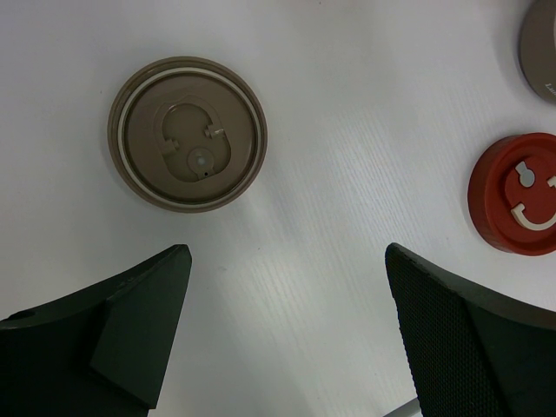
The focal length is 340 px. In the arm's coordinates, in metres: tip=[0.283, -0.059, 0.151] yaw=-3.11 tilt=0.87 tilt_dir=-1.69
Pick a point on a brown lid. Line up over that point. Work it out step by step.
Brown lid: pixel (188, 125)
Spot straight below the gripper: (259, 230)
Gap right in the image: about -0.054 m
Gap up in the image: about 0.082 m
Image right, in the arm's axes = (cos(yaw), sin(yaw)) = (cos(-3.11), sin(-3.11)) = (-1.000, -0.032)
Image up, in the arm's axes = (-sin(yaw), cos(yaw)) = (0.032, -1.000)
Move = gap right * image right + gap up * image up = -0.054 * (-1.000, -0.032) + 0.082 * (0.032, -1.000) = (0.057, -0.080) m
Goal = tip + move = (0.283, -0.059) + (0.057, -0.080) = (0.340, -0.139) m
Distance to move = sqrt(0.057^2 + (-0.080)^2) = 0.098 m
Already lined up (within 0.02 m)? 0.098 >= 0.02, so no
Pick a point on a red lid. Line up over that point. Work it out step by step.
Red lid: pixel (512, 182)
Spot straight below the gripper: (259, 230)
Gap right in the image: about 0.228 m
Gap up in the image: about 0.039 m
Image right, in the arm's axes = (cos(yaw), sin(yaw)) = (cos(-3.11), sin(-3.11)) = (-1.000, -0.032)
Image up, in the arm's axes = (-sin(yaw), cos(yaw)) = (0.032, -1.000)
Move = gap right * image right + gap up * image up = 0.228 * (-1.000, -0.032) + 0.039 * (0.032, -1.000) = (-0.227, -0.046) m
Goal = tip + move = (0.283, -0.059) + (-0.227, -0.046) = (0.056, -0.105) m
Distance to move = sqrt((-0.227)^2 + (-0.046)^2) = 0.232 m
Already lined up (within 0.02 m)? 0.232 >= 0.02, so no
